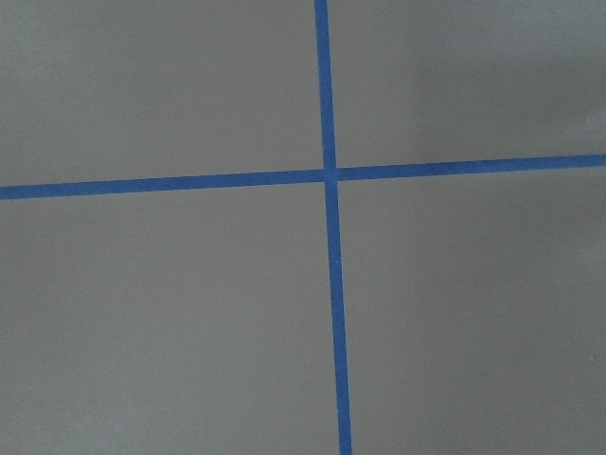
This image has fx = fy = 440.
Q1. What's the range from the camera to the spot at pixel (258, 394)? Round it.
A1. Around 14 inches.

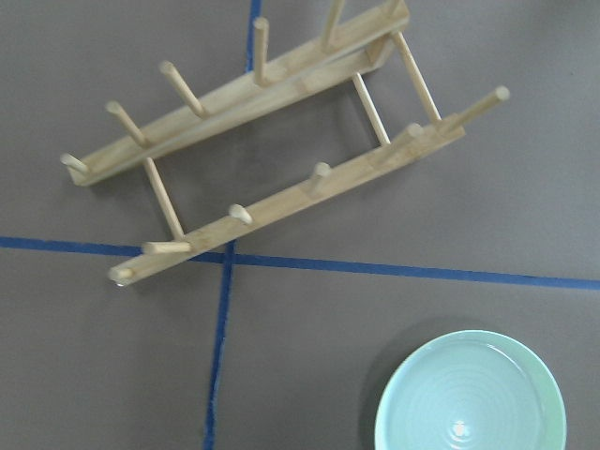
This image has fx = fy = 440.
Q2. What's the range from the camera to the spot at pixel (541, 326)? Round it.
A2. Around 17 inches.

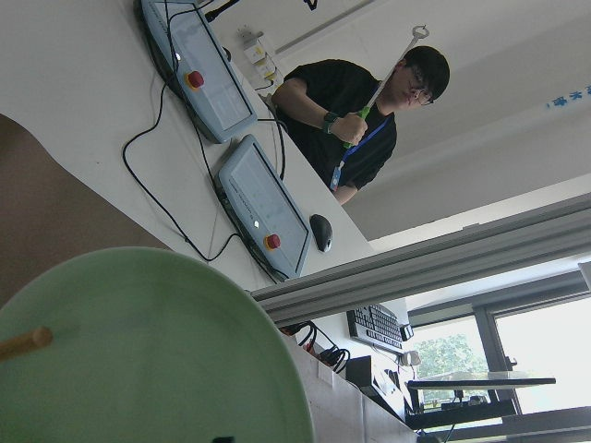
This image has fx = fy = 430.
Q3. What's the range from the camera to the spot at pixel (20, 31)? Round it.
A3. Around 21 inches.

